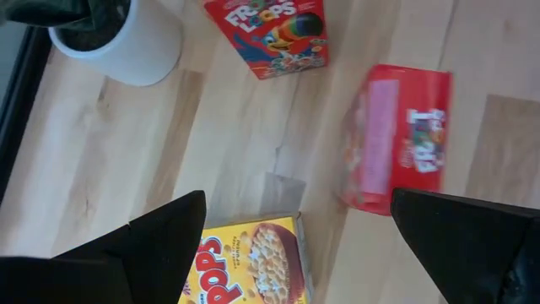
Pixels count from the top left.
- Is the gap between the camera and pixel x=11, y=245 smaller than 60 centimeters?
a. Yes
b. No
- a
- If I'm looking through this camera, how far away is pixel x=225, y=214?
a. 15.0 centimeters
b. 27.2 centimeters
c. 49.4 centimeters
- b
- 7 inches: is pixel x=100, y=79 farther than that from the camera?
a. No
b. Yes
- b
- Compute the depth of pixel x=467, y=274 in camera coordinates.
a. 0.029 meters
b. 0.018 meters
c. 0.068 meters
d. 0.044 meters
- c
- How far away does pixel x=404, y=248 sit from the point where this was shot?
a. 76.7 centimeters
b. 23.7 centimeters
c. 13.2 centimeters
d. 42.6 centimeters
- b
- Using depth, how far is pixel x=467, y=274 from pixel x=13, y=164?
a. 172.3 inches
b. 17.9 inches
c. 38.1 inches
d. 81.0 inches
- b
